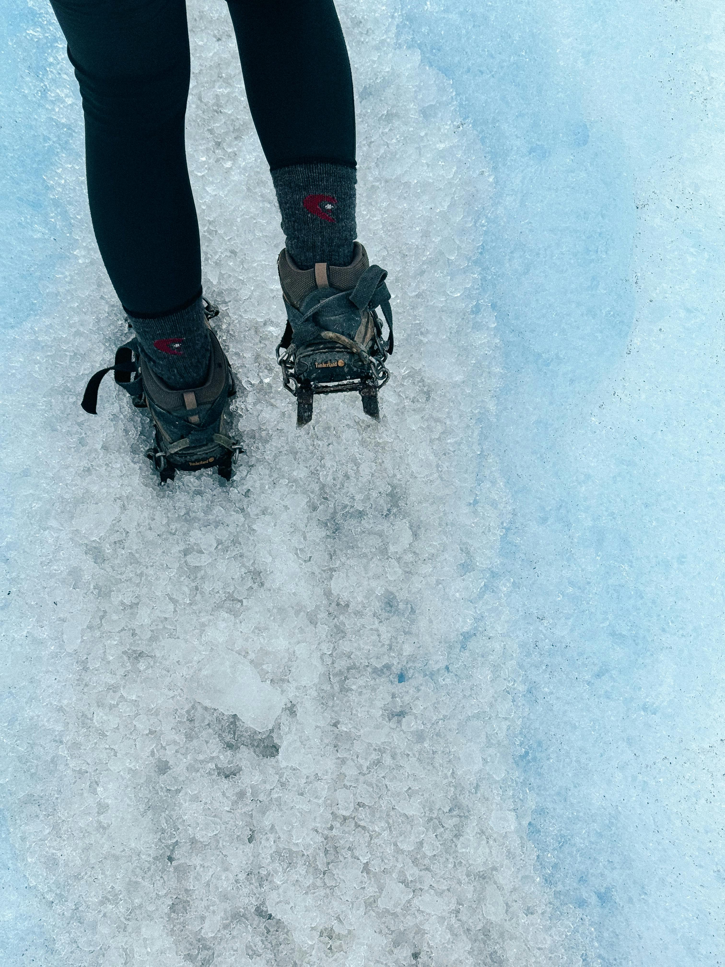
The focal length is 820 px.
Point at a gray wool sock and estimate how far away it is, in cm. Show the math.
Pixel: (317, 212)
Edges: (309, 163), (326, 261)
Size in pixels = sqrt((326 - 309)**2 + (261 - 163)**2) = 99 px
Real size ~ 9.3 cm
Distance = focal length * real size / size in pixels = 820 * 9.3 / 99 = 77.0 cm
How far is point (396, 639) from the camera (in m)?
1.05
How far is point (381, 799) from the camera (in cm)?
102.0
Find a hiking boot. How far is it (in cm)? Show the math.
Pixel: (178, 409)
Edges: (118, 349), (232, 463)
Size in pixels = sqrt((232 - 118)**2 + (463 - 349)**2) = 161 px
Real size ~ 18.5 cm
Distance = focal length * real size / size in pixels = 820 * 18.5 / 161 = 94.2 cm
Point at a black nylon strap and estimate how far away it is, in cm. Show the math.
Pixel: (118, 372)
Edges: (83, 407), (132, 360)
Size in pixels = sqrt((132 - 83)**2 + (407 - 360)**2) = 68 px
Real size ~ 8.0 cm
Distance = focal length * real size / size in pixels = 820 * 8.0 / 68 = 96.5 cm
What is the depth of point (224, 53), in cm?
110.5
